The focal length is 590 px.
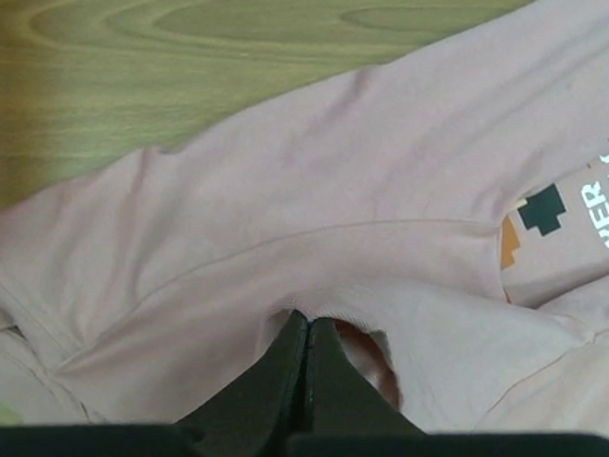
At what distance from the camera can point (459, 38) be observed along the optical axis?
1.036ft

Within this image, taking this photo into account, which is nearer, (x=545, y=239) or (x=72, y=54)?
(x=72, y=54)

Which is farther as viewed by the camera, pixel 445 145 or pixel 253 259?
pixel 445 145

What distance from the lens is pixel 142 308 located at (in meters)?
0.271

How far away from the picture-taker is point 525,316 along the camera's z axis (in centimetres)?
28.5

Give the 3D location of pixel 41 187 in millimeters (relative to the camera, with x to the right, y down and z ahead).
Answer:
(-123, -19, 282)

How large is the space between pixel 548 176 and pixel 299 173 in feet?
0.461

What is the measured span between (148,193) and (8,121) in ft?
0.249

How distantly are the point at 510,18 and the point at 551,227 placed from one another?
0.388 ft

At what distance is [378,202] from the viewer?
30.2 cm

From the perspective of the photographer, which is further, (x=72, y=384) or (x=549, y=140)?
(x=549, y=140)

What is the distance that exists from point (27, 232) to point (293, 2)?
173 mm

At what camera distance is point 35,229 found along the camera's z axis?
0.261 meters

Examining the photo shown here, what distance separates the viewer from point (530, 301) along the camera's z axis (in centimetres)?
31.9

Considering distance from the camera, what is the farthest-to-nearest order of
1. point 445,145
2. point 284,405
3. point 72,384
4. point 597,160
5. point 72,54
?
point 597,160 > point 445,145 > point 72,54 > point 72,384 > point 284,405

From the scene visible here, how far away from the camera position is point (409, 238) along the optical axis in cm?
30.4

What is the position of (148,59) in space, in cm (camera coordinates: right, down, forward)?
(-7.6, -8.3, 29.5)

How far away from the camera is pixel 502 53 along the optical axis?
0.321 m

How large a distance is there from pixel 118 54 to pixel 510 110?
0.676 feet

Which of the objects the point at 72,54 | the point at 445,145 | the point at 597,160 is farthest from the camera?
the point at 597,160

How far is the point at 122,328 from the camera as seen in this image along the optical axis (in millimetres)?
270

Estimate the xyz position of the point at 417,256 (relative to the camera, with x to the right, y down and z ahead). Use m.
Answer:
(0.059, 0.015, 0.304)

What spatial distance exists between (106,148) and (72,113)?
0.87 inches
